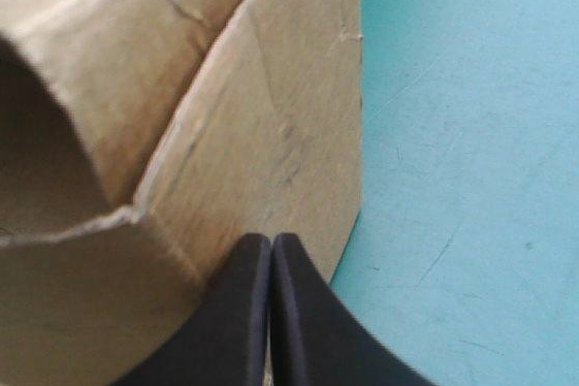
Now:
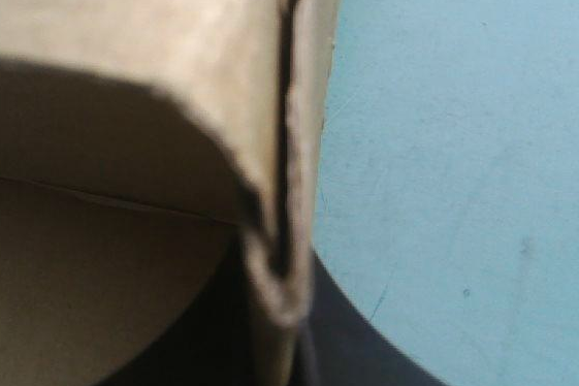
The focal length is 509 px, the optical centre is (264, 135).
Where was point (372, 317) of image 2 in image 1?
[437, 260]
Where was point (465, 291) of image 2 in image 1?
[529, 244]
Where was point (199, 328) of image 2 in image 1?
on the gripper
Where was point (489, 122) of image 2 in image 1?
[568, 91]
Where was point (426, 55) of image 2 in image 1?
[510, 25]
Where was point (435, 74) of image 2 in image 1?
[516, 44]
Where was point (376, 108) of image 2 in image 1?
[454, 76]
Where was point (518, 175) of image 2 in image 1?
out of view
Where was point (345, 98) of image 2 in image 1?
[425, 66]
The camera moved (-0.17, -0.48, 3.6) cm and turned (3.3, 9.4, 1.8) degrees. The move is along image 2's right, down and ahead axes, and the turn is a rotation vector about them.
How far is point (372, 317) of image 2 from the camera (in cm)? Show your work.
Match in image 1: (437, 260)
Lens distortion: small
Corrected for the turn = (437, 260) rotated by (-3.3, -9.4, -1.8) degrees = (354, 282)
Shift in y = 282 - 317 = -35 px
Pixels from centre = 282 - 135 = 147 px
Depth = (focal length * move down - pixels from centre * move ahead) / shift = (509 * (-0.48) - 147 * 3.6) / (-35) = (-244.32 - 529.2) / (-35) = -773.52 / (-35) = 22.1 cm
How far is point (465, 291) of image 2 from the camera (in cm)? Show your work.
Match in image 1: (529, 244)
Lens distortion: small
Corrected for the turn = (529, 244) rotated by (-3.3, -9.4, -1.8) degrees = (437, 260)
Shift in y = 260 - 291 = -31 px
Pixels from centre = 260 - 135 = 125 px
Depth = (focal length * move down - pixels from centre * move ahead) / shift = (509 * (-0.48) - 125 * 3.6) / (-31) = (-244.32 - 450) / (-31) = -694.32 / (-31) = 22.4 cm
